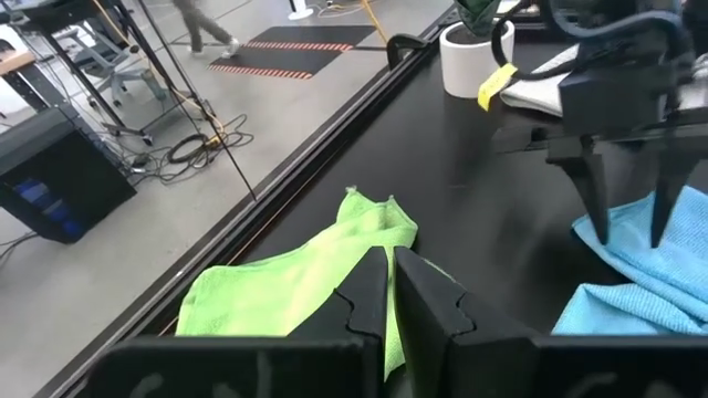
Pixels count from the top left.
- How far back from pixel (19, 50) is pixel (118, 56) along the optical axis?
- About 4 ft.
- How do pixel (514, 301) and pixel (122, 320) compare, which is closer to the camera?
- Pixel (514, 301).
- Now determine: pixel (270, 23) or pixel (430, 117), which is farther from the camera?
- Pixel (270, 23).
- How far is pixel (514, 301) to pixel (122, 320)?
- About 5 ft.
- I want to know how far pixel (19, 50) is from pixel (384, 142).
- About 8 ft.
